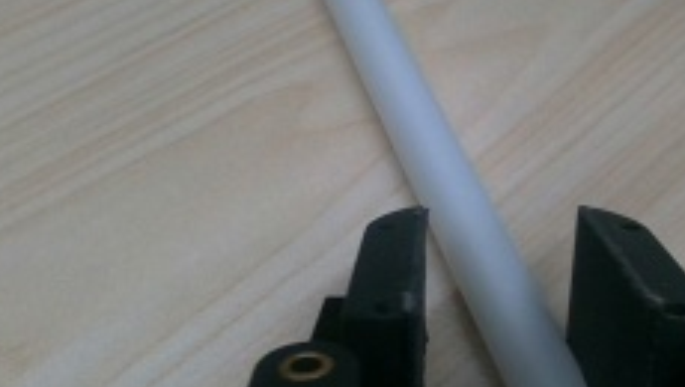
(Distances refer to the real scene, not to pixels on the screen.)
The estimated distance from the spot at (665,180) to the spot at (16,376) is 12.4 cm.
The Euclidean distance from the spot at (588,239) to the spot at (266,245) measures 6.3 cm.
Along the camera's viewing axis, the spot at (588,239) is 8.4 cm out.
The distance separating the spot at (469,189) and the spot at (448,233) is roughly 1.8 cm.
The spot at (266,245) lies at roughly 12.6 cm from the camera.
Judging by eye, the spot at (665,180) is 12.2 cm from the camera.
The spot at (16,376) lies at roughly 11.8 cm from the camera.
